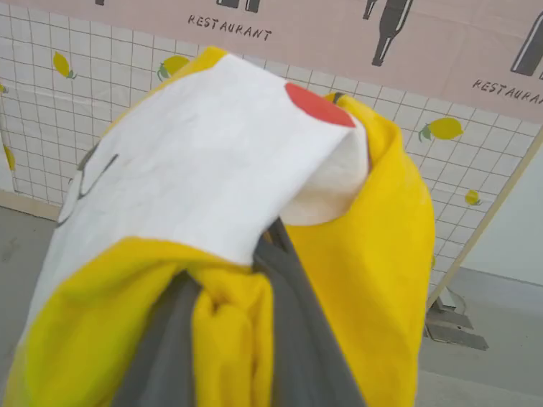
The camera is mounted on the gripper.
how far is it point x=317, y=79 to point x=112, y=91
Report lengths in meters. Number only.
0.466
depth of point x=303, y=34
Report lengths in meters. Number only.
0.681
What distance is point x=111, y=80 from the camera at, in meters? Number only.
0.742
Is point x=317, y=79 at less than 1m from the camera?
Yes
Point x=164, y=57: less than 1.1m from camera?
Yes
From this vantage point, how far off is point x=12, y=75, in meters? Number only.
0.739
